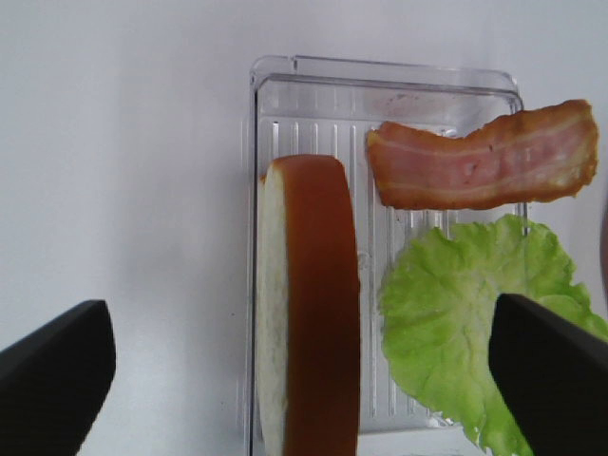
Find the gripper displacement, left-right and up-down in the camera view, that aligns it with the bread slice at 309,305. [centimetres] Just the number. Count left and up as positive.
[-0.2, +0.7]
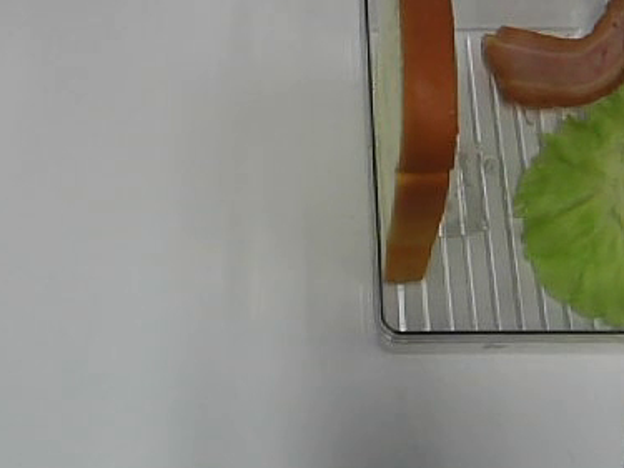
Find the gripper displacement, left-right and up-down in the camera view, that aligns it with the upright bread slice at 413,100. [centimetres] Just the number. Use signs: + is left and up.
[-4.2, +1.4]
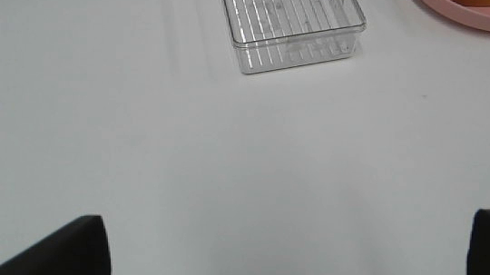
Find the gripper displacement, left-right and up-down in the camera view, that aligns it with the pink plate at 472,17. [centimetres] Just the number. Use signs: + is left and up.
[-20.5, +0.9]
